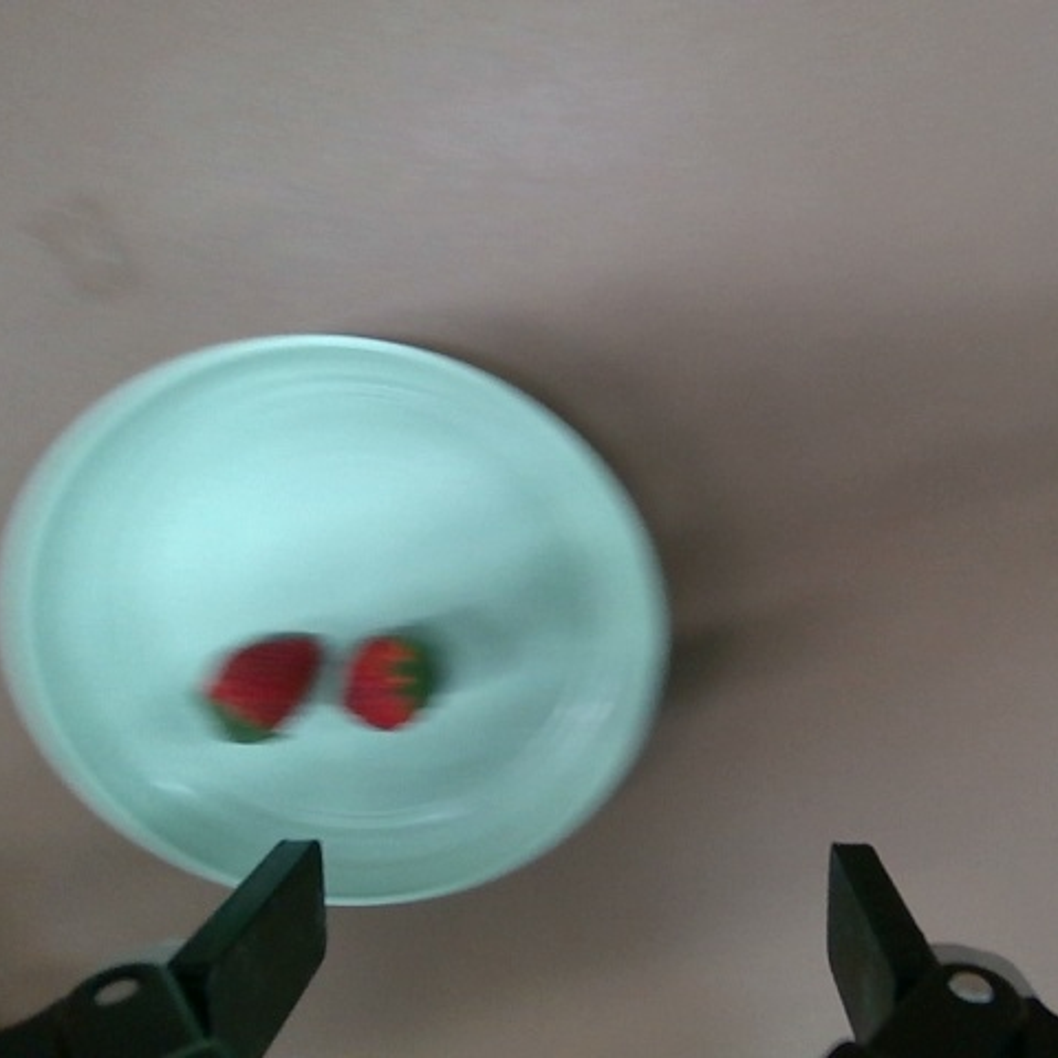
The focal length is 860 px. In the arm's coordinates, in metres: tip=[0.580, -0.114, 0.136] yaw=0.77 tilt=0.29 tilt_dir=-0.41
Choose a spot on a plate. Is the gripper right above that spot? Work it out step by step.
Plate: pixel (186, 463)
Going straight down, the gripper lands at: (556, 586)
Offset right in the image ≈ -0.112 m
Offset up in the image ≈ 0.048 m
Image right, in the arm's axes = (cos(yaw), sin(yaw)) = (cos(0.77), sin(0.77)) = (0.718, 0.696)
Image up, in the arm's axes = (-sin(yaw), cos(yaw)) = (-0.696, 0.718)
Move = offset right × image right + offset up × image up = -0.112 × (0.718, 0.696) + 0.048 × (-0.696, 0.718) = (-0.114, -0.043) m
Goal = tip + move = (0.580, -0.114) + (-0.114, -0.043) = (0.466, -0.157) m
Distance to move = √((-0.114)² + (-0.043)²) = 0.122 m
Lined up (within 0.02 m)? 0.122 ≥ 0.02, so no
